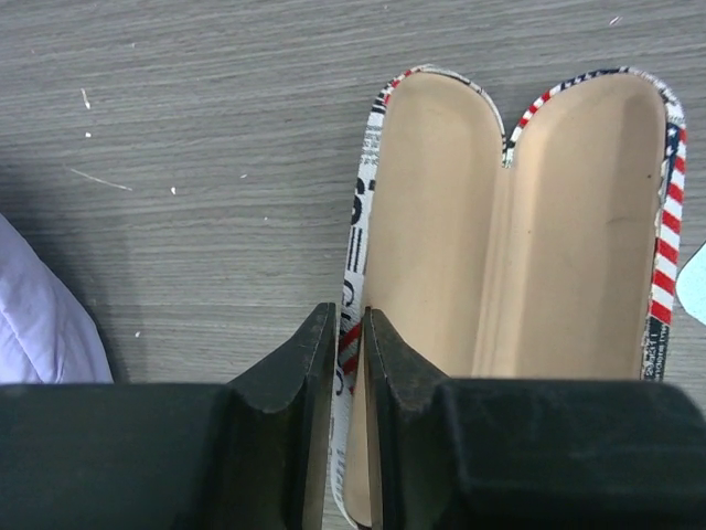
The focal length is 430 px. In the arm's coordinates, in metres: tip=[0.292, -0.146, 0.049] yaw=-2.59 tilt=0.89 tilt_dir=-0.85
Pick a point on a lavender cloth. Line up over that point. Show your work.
Lavender cloth: at (50, 342)
Going straight down, the gripper lands at: (346, 316)
Gap right in the image ≈ -0.125 m
Gap up in the image ≈ -0.017 m
Image right, in the arm's axes = (cos(yaw), sin(yaw)) = (cos(-2.59), sin(-2.59)) = (-0.852, -0.524)
Image up, in the arm's axes = (-sin(yaw), cos(yaw)) = (0.524, -0.852)
Move = gap right * image right + gap up * image up = -0.125 * (-0.852, -0.524) + (-0.017) * (0.524, -0.852) = (0.098, 0.080) m
Target = tip + move = (0.292, -0.146) + (0.098, 0.080) = (0.390, -0.066) m
Distance to move = sqrt(0.098^2 + 0.080^2) = 0.127 m
Lined up already (within 0.02 m)? 0.127 >= 0.02, so no
